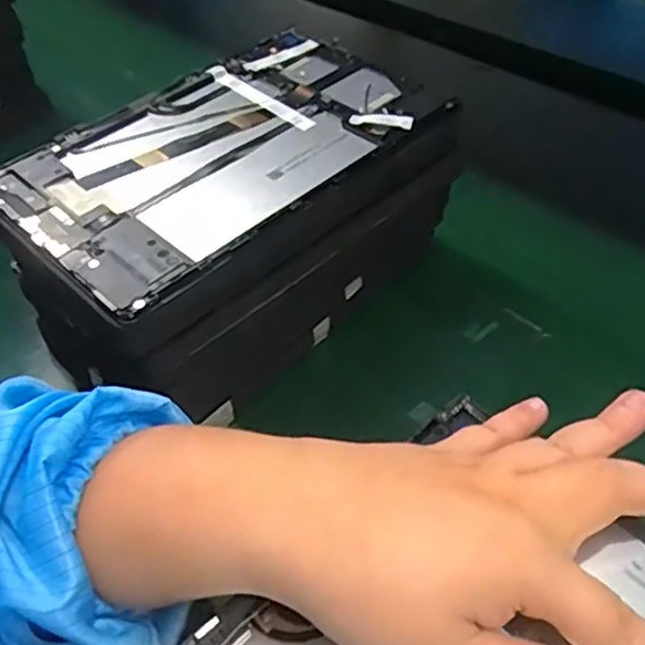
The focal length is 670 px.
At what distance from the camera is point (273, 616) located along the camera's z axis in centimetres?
23.5

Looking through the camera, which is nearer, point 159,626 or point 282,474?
point 282,474

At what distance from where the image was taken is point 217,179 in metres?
0.351

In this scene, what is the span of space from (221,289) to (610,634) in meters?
0.202

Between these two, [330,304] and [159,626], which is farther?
[330,304]

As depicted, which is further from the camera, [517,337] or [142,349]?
[517,337]

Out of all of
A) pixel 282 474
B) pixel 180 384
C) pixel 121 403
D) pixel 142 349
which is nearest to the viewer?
pixel 282 474

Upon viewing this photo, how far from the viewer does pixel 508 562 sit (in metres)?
0.201

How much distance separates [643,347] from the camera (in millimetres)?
551

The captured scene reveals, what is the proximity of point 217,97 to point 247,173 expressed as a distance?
0.079m

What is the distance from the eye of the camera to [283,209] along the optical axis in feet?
1.069

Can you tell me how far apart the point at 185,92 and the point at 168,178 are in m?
0.087

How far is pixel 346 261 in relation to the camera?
38.2 cm

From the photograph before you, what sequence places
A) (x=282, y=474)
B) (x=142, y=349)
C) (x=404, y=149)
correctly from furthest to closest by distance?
(x=404, y=149)
(x=142, y=349)
(x=282, y=474)

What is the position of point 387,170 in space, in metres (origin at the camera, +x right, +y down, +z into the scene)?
(0.035, -0.083, 0.366)

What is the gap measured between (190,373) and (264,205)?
9.1 centimetres

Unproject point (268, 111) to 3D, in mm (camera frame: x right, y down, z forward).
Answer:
(-32, -124, 389)

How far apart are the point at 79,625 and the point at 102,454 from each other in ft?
0.177

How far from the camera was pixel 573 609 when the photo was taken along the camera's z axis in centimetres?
20.6

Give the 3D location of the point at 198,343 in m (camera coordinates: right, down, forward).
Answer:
(-0.060, 0.010, 0.321)

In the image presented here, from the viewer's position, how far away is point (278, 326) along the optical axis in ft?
1.208

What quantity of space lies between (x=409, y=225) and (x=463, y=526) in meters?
0.243

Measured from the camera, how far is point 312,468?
218mm
